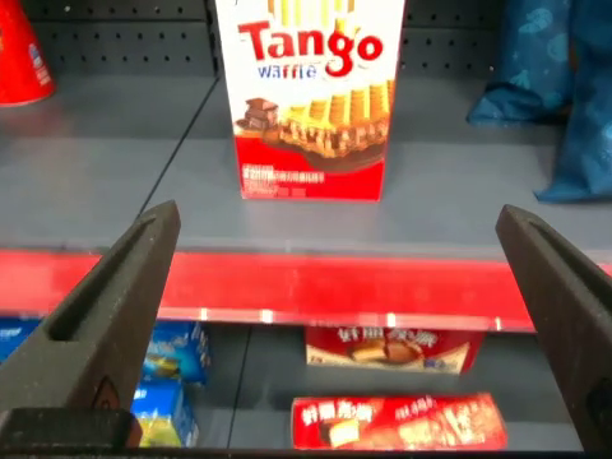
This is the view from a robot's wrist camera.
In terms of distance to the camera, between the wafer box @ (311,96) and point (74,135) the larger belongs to point (74,135).
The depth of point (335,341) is 0.649 metres.
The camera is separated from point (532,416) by 0.598 metres.
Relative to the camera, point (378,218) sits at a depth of 0.291 metres.
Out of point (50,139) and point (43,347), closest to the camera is point (43,347).
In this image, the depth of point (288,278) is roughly 0.265 metres.
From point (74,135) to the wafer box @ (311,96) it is 0.249 metres.
